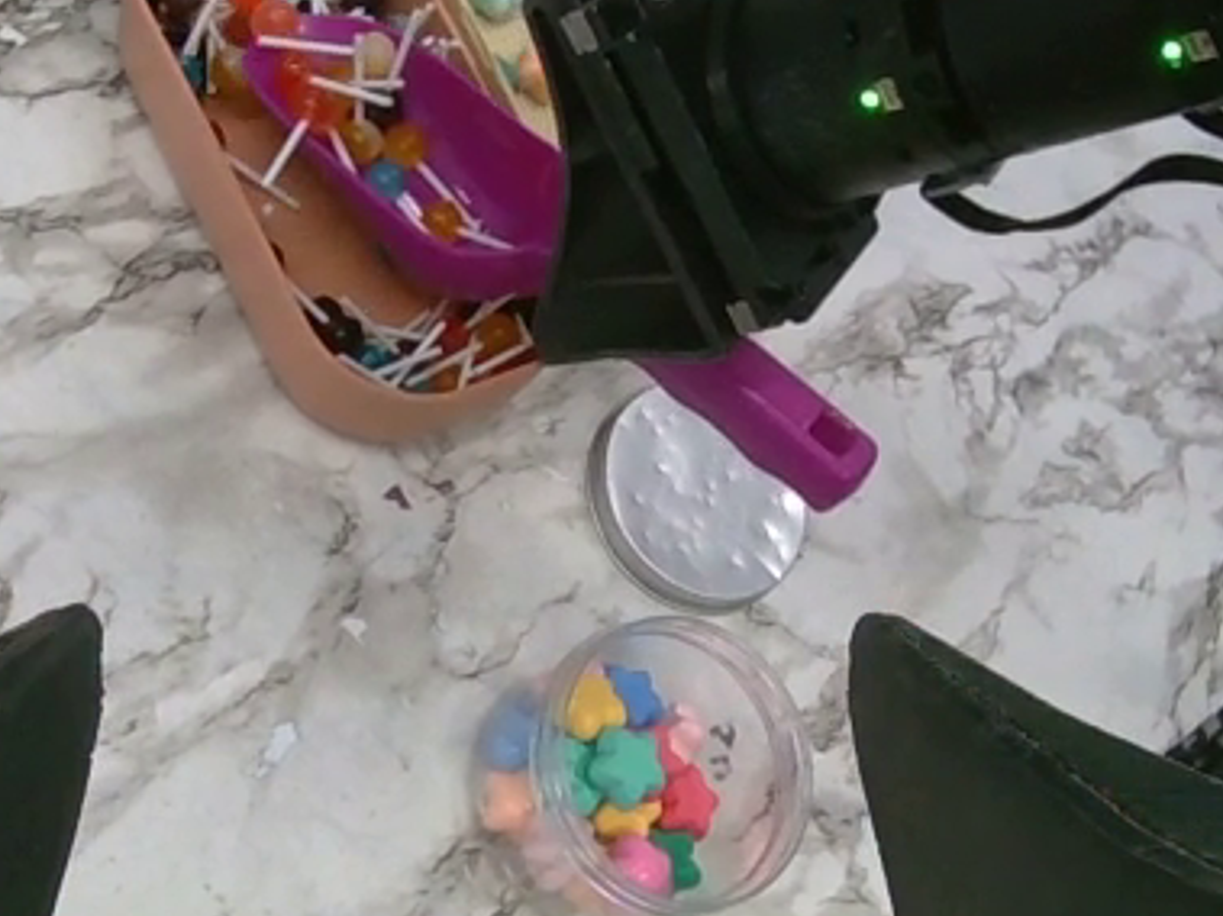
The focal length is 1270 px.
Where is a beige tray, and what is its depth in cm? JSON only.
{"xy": [330, 256], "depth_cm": 42.1}
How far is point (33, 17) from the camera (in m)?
0.415
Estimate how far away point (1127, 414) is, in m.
0.570
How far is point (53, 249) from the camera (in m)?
0.390
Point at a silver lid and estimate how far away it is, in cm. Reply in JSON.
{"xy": [695, 517], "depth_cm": 44.1}
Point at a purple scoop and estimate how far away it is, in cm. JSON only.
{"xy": [488, 153], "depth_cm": 40.3}
